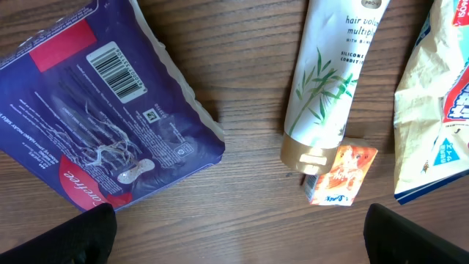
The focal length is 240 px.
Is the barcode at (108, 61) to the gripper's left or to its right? Left.
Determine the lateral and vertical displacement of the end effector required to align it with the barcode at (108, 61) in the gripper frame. Left 7.0 cm / up 5.0 cm.
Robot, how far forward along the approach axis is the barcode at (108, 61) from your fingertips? 6.5 cm.
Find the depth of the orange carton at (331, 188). 24.6 cm.
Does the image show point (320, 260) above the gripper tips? No.
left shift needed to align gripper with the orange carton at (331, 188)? No.
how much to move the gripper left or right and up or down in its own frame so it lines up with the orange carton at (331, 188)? Right 10.0 cm / down 8.8 cm.
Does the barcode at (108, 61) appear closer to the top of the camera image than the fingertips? Yes.
